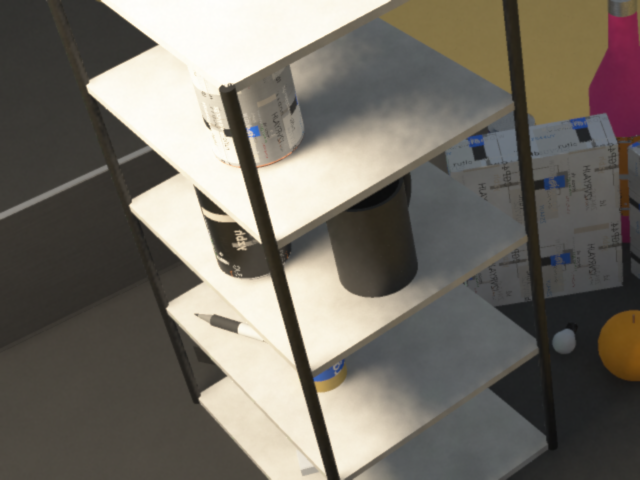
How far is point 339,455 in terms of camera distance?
1110 mm

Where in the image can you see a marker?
[230,325]

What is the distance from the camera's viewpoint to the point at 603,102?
134.4cm

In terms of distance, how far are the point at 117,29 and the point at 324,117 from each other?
3.568 ft

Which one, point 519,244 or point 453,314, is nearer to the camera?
point 519,244

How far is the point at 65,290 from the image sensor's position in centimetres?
148.5

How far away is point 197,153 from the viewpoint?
39.81 inches

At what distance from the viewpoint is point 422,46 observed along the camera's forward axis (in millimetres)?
1069

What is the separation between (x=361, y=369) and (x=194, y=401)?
27.2cm

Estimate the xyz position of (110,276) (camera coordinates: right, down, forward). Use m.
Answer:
(-0.247, 0.043, 1.510)

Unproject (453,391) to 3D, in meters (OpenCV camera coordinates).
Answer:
(0.119, 0.135, 1.141)

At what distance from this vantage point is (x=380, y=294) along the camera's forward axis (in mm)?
1048

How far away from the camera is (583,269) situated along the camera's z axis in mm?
1385

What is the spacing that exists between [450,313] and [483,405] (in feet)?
0.452

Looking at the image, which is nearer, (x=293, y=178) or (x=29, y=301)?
(x=293, y=178)

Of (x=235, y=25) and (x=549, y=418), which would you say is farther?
(x=549, y=418)

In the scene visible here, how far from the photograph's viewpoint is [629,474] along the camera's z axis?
121.6 centimetres

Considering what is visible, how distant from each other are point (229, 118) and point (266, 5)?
0.105 meters

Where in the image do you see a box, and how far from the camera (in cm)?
(562, 206), 132.7 cm
